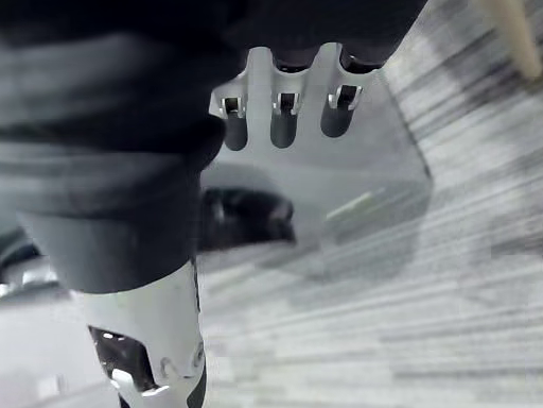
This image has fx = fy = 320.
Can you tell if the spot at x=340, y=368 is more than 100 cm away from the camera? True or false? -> false
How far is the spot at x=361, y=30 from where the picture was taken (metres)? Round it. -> 0.08 m, roughly.
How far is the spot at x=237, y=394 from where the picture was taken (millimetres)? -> The depth is 1073 mm.
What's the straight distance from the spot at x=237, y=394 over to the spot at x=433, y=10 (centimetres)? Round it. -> ~117 cm
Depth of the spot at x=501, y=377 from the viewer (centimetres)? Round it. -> 56 cm or so.
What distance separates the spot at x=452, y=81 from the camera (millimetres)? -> 599 mm or so.
